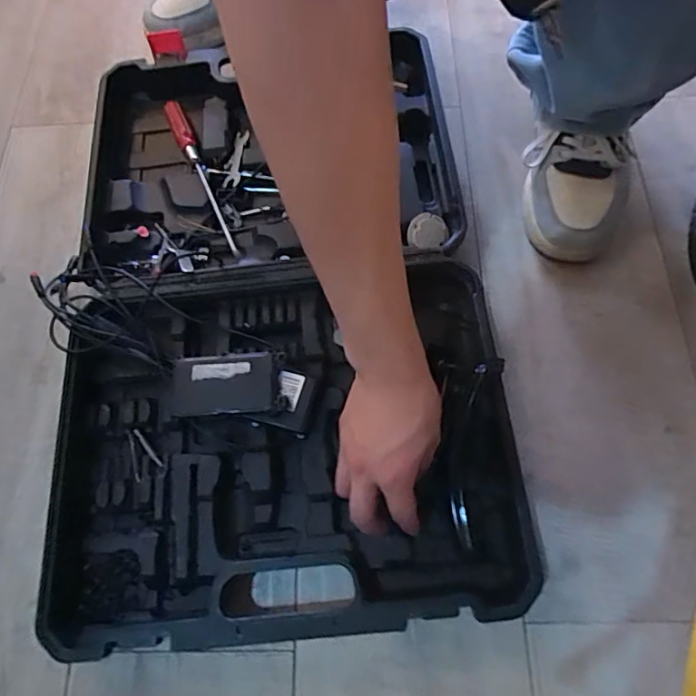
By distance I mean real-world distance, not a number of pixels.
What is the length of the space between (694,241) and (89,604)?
2.212 ft

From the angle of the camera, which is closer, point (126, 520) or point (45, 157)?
point (126, 520)

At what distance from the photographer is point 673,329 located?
51.8 cm

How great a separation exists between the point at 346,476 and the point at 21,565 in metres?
0.32

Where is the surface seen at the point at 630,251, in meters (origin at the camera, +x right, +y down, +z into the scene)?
(0.306, -0.104, 0.552)

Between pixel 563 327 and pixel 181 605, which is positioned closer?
pixel 181 605

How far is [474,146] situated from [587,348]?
28.2cm

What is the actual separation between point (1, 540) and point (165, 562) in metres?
0.17

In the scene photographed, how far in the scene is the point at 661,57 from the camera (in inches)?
17.03

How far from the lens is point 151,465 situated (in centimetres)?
49.0

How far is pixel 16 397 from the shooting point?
0.53 meters

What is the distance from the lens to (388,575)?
1.454 ft

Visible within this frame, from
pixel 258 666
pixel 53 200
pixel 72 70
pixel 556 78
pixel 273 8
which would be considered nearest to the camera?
pixel 273 8

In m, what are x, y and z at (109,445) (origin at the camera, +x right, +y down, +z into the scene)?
(-0.233, 0.095, 0.501)

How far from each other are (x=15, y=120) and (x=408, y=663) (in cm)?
78.5

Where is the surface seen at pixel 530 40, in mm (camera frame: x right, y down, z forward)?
(194, -327, 542)

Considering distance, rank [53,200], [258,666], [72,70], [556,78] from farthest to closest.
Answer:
[72,70] > [53,200] > [556,78] > [258,666]

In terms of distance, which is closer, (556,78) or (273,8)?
(273,8)

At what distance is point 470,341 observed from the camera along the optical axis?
520 mm

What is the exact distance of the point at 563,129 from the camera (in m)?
0.53

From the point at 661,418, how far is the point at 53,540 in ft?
1.86

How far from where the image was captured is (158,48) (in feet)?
2.11

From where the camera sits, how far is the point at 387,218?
31.0 centimetres
